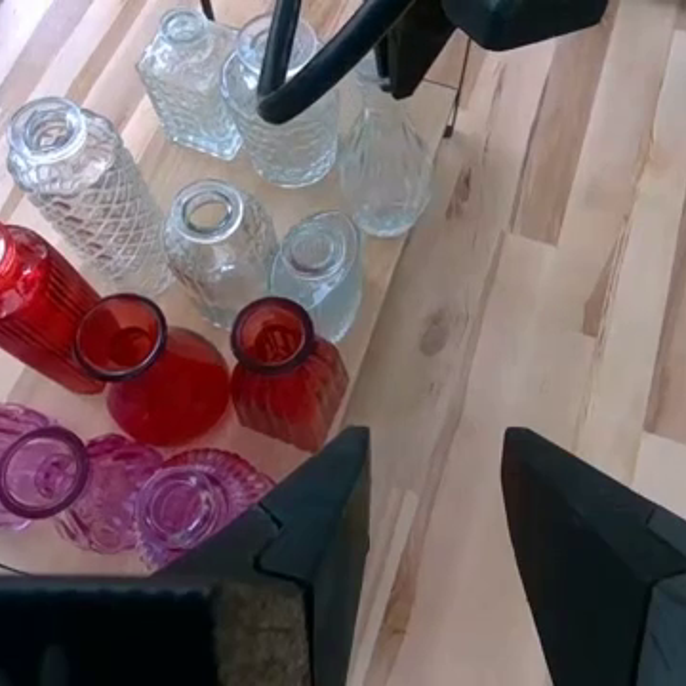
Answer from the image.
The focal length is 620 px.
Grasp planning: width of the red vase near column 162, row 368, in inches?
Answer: 2.2 in, roughly.
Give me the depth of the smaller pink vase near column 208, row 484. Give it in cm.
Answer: Approximately 24.8 cm.
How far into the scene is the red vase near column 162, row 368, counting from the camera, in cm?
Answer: The depth is 29.9 cm.
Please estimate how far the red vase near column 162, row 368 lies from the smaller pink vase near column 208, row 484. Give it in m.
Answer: Roughly 0.078 m in a straight line.
